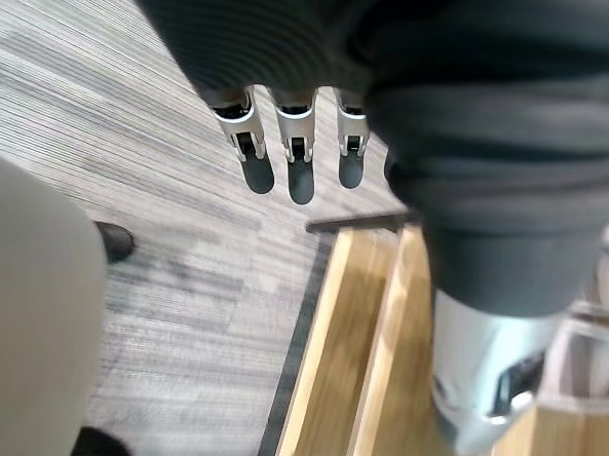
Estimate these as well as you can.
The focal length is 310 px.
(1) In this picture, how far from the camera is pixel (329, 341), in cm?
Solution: Approximately 57.8 centimeters.
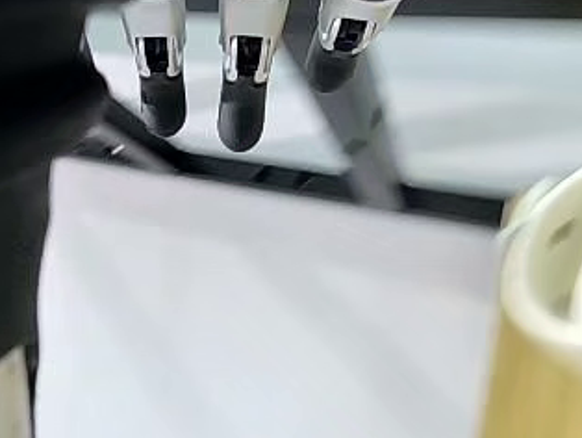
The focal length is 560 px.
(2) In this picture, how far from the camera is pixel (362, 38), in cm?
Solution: Approximately 16.0 centimeters.
